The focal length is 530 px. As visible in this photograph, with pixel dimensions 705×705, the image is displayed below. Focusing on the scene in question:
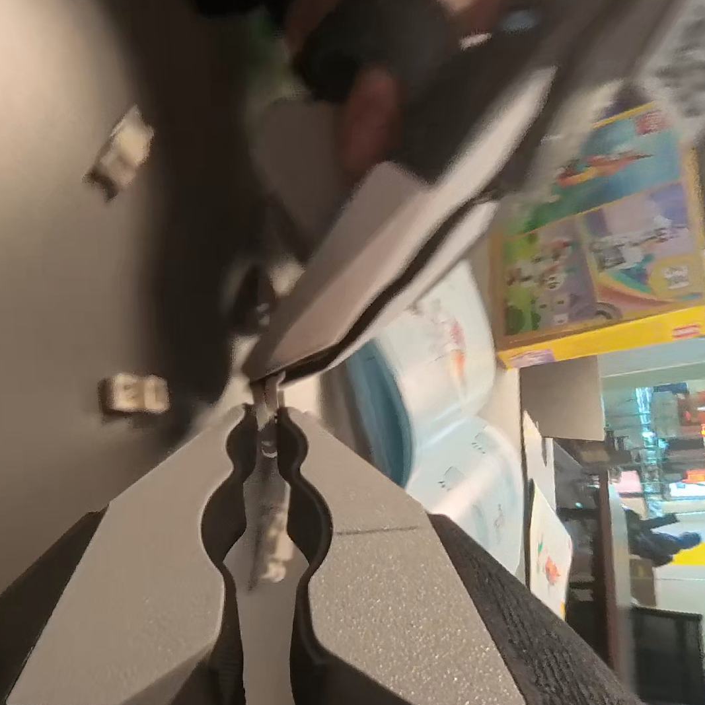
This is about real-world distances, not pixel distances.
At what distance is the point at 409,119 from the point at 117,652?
0.131m

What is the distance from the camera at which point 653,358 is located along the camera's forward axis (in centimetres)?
521.6

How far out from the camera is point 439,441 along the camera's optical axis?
0.272 m

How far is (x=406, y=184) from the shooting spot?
0.140m

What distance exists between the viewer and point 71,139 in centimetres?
12.8

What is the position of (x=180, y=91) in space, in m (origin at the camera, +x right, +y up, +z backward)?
(-0.052, 0.073, -0.169)

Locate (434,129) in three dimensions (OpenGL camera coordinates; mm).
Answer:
(17, 48, -141)

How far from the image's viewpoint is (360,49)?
15.2 cm

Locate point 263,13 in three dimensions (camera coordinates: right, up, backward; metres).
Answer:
(-0.036, 0.120, -0.223)

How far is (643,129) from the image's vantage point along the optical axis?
1.670 feet

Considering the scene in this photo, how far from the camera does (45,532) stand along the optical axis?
0.096 m

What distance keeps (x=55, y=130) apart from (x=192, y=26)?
0.076 meters

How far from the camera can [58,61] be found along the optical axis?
0.130 metres

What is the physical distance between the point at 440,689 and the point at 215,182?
0.156 metres

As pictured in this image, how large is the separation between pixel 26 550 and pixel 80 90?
0.356 ft

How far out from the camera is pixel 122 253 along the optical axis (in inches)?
5.25
